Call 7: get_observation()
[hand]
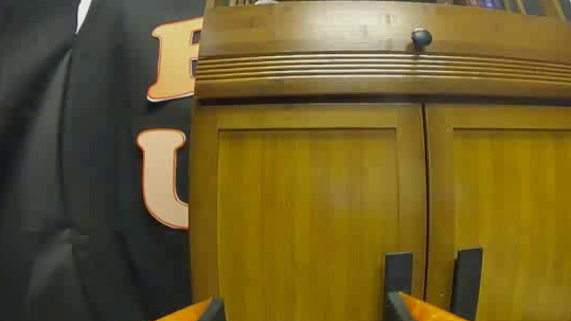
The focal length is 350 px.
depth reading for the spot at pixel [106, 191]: 1.01 metres
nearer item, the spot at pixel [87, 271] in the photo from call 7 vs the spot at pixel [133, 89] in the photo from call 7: the spot at pixel [87, 271] in the photo from call 7
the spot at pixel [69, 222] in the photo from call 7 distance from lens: 0.92 metres
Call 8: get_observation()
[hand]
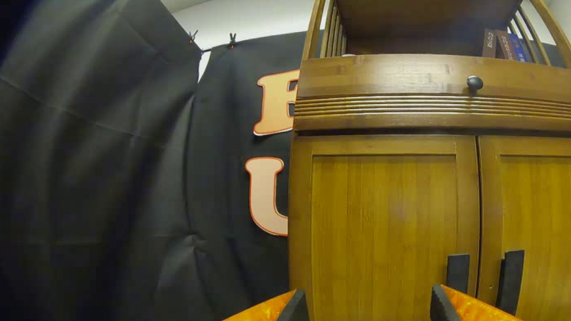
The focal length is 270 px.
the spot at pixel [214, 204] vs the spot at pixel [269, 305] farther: the spot at pixel [214, 204]
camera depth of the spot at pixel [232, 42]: 1.43 metres
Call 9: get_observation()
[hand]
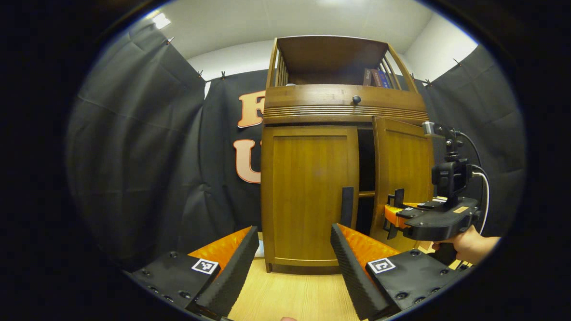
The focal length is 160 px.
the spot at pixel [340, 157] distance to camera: 0.37 metres
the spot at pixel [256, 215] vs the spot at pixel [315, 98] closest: the spot at pixel [315, 98]
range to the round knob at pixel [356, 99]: 0.39 metres
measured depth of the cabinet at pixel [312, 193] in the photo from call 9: 0.38 metres
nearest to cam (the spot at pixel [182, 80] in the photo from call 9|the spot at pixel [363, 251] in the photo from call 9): the spot at pixel [363, 251] in the photo from call 9
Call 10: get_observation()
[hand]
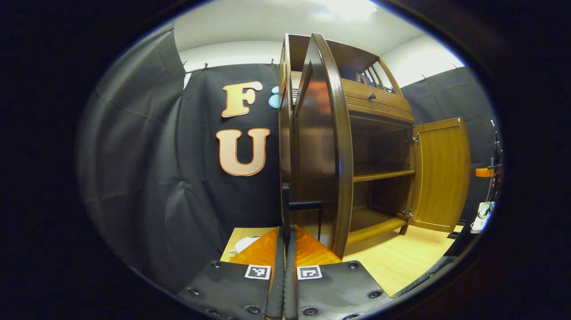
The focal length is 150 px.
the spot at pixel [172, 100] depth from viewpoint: 0.71 metres
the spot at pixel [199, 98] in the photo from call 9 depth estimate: 1.20 metres
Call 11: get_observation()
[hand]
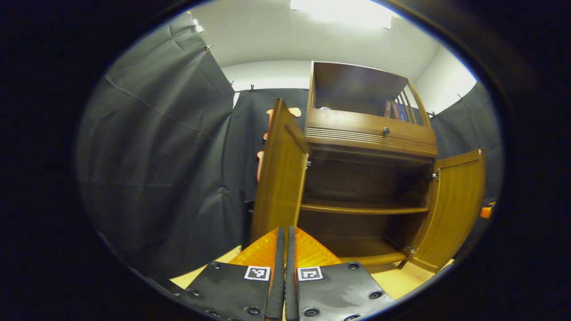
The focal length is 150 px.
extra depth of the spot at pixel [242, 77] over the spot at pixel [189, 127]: 0.72 metres
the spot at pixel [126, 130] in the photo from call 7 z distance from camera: 1.05 metres
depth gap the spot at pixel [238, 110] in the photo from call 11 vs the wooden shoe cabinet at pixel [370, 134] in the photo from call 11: 0.81 metres
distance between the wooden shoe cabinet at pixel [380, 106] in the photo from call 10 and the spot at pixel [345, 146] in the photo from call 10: 0.49 metres
